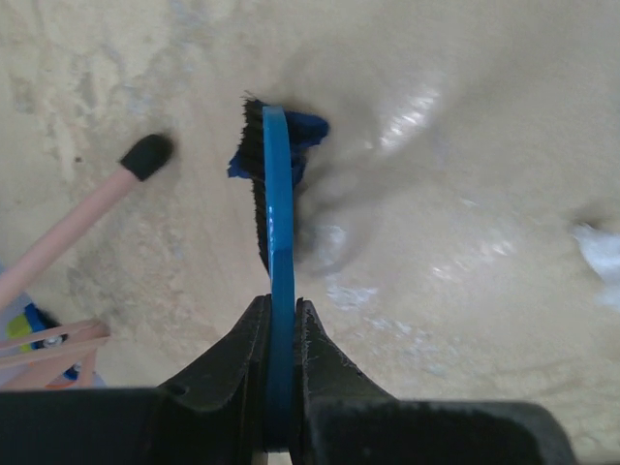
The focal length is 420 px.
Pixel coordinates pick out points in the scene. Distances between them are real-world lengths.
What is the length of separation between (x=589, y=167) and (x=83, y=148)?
0.288 metres

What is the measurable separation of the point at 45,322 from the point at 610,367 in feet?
1.568

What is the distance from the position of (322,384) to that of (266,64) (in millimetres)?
161

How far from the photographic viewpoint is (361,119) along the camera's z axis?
0.613 ft

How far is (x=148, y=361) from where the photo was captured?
38.1 centimetres

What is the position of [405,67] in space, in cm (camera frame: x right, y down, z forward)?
(3.9, -6.7, 16.9)

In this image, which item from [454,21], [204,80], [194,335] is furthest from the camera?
[194,335]

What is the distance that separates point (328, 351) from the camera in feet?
0.307

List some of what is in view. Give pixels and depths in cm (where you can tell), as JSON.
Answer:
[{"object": "blue hand brush", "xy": [276, 214]}, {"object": "dark blue scrap", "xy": [305, 131], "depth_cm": 19.0}]

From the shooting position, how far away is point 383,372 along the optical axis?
0.255 meters

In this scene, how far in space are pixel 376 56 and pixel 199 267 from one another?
18.2 cm

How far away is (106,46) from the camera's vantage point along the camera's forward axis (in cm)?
23.1

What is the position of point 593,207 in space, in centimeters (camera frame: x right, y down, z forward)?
(11.1, -1.0, 16.2)

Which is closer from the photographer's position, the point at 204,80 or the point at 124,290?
the point at 204,80

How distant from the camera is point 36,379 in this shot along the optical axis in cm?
30.9

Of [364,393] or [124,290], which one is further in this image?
[124,290]

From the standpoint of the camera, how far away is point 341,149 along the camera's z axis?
198mm

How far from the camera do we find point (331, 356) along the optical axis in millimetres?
91
